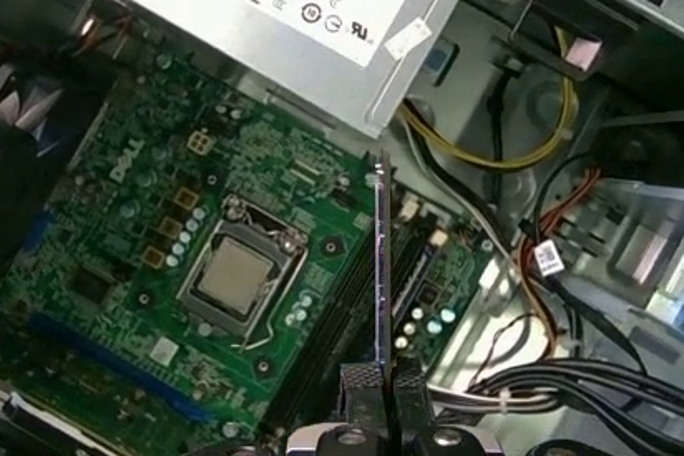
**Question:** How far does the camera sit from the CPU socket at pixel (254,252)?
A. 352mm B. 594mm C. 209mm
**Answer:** A

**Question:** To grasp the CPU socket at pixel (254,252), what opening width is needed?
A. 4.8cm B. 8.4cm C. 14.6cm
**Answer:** A

